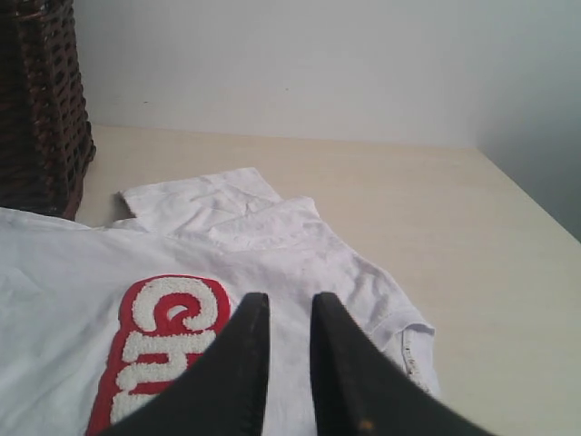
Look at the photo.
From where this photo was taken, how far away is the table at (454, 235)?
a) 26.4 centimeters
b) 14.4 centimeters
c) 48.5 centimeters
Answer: c
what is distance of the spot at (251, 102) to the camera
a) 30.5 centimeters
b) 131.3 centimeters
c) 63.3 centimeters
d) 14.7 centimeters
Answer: c
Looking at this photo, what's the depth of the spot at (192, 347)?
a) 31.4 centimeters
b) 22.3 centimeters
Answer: a
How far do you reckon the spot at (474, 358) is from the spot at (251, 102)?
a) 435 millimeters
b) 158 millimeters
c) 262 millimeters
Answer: a
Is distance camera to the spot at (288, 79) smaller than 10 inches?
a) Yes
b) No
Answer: b
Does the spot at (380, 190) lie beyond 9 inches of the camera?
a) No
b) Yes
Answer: b
